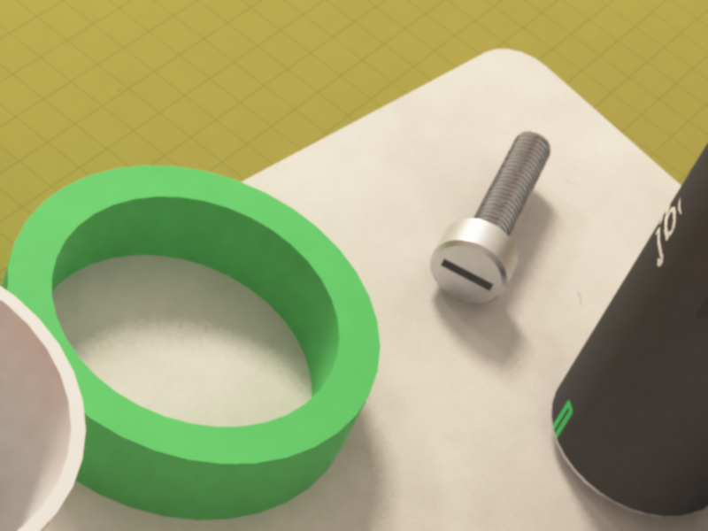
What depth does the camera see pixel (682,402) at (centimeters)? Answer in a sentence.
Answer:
The depth is 58.4 cm.
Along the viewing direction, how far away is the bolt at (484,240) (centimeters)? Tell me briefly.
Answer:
64.0 cm or so.
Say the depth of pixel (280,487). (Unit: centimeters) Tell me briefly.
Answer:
About 57.6 cm.
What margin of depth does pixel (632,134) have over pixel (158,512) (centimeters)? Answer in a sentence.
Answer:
Pixel (632,134) is 15.7 cm farther back.
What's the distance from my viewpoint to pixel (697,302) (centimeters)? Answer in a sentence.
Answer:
It's 56.5 cm away.
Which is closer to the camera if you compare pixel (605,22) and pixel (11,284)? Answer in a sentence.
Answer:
It looks like pixel (11,284) is nearer.
